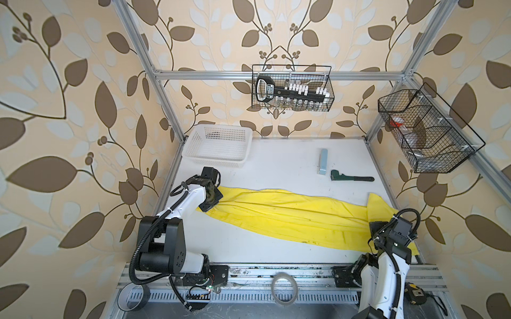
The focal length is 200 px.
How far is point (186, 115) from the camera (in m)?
1.134
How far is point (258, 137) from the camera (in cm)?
126.6
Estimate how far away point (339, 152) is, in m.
1.157
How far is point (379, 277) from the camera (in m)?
0.537
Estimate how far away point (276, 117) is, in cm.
114.8
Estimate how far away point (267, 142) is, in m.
1.237
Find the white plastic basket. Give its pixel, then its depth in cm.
(208, 145), 118.1 cm
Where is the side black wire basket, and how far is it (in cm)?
(432, 137), 74.9 cm
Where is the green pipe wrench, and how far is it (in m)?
(334, 175), 1.033 m
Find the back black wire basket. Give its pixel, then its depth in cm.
(306, 87), 83.1 cm
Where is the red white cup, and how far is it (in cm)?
(397, 122), 82.6 cm
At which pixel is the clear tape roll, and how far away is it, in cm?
(282, 275), 78.4 cm
